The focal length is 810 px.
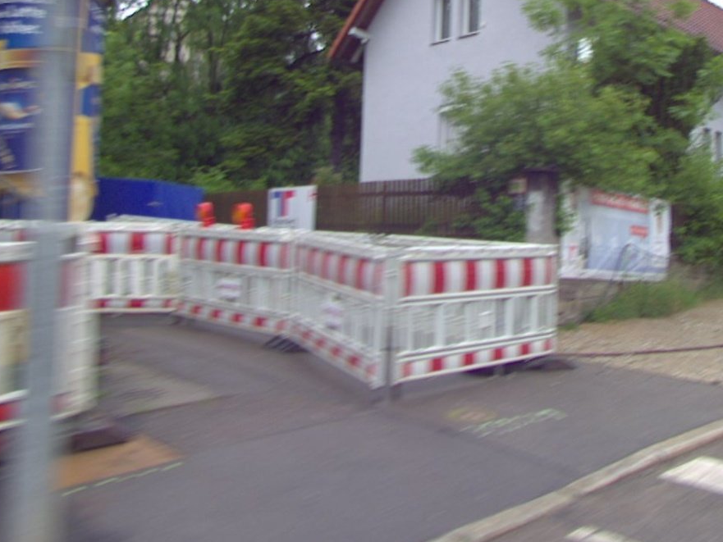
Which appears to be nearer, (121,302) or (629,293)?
(121,302)

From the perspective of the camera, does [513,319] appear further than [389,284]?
Yes

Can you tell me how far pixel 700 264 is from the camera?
12.9 metres

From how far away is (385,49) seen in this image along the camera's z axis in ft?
60.3

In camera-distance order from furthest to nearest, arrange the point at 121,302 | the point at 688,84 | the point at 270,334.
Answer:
the point at 688,84 → the point at 121,302 → the point at 270,334

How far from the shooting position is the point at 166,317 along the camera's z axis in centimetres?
997

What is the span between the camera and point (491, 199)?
1030 centimetres

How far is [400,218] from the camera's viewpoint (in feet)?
37.5

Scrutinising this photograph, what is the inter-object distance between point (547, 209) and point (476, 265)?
10.8ft

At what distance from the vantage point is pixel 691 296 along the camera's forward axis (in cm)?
1133

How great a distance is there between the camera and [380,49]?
18544 mm

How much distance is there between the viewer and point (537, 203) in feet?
31.4

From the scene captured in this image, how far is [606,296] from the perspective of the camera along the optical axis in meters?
10.5

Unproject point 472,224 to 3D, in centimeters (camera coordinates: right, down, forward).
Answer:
(143, -58, 1038)

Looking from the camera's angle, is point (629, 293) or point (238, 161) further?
point (238, 161)

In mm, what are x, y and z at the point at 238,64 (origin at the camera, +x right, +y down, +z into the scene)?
(-3245, -5313, 21744)

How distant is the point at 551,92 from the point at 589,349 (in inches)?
129

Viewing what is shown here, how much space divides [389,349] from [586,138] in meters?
3.53

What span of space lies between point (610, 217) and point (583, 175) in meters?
1.13

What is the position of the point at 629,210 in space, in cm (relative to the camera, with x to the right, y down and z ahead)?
(371, -80, 1101)

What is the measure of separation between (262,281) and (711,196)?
8.16 meters

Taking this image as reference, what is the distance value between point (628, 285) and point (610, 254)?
665mm

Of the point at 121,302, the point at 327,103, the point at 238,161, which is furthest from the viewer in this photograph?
the point at 238,161
